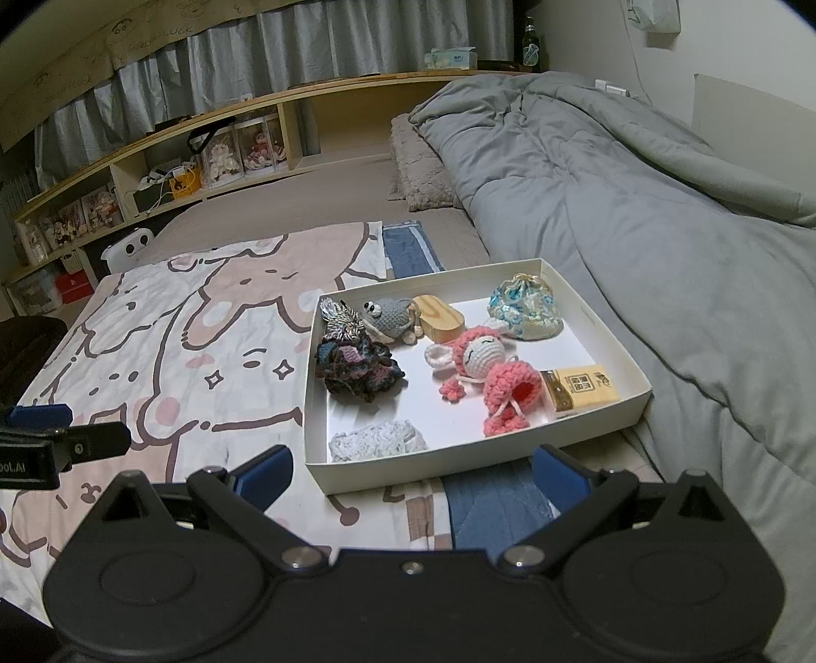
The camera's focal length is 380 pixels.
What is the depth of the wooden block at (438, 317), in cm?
45.4
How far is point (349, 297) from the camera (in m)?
0.487
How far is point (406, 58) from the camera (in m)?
1.155
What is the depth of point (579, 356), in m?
0.412
